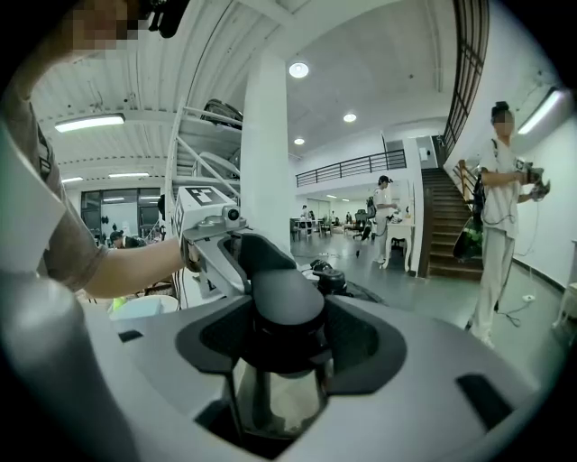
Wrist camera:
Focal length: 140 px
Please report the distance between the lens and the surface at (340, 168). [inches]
Roughly 231.2 inches from the viewpoint.
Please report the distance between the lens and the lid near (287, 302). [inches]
Roughly 4.0 inches from the viewpoint.
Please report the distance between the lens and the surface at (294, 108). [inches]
Roughly 169.4 inches from the viewpoint.
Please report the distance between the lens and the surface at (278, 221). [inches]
Roughly 32.9 inches from the viewpoint.
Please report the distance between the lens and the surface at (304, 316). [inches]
Roughly 3.6 inches from the viewpoint.
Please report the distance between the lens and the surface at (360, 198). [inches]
Roughly 235.1 inches from the viewpoint.
